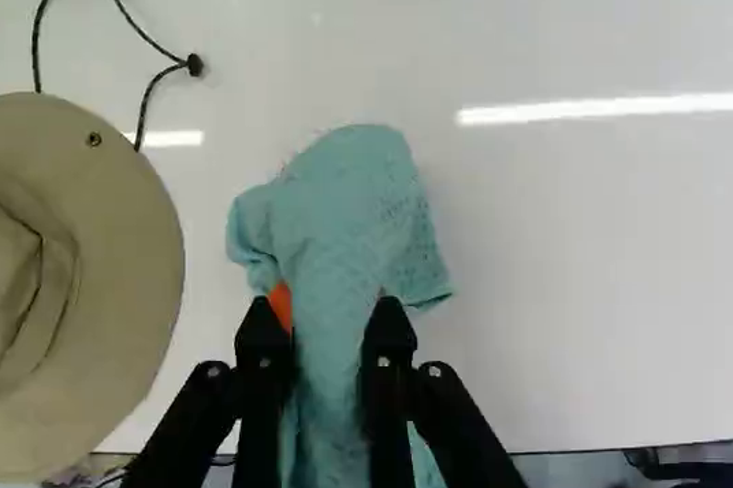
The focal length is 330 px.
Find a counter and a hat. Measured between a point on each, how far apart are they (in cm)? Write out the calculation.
Counter: at (581, 246), depth ≈ 24.0 cm
Hat: at (77, 260), depth ≈ 25.9 cm
Gap across the image ≈ 38.7 cm
Depth gap = 25.9 - 24.0 = 1.9 cm
Distance = √(gap across the image² + depth gap²) = √(38.7² + 1.9²) = 38.7 cm
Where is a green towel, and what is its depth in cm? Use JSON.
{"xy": [343, 212], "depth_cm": 12.7}
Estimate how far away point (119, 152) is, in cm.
28.4
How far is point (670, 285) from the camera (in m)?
0.230
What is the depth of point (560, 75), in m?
0.255
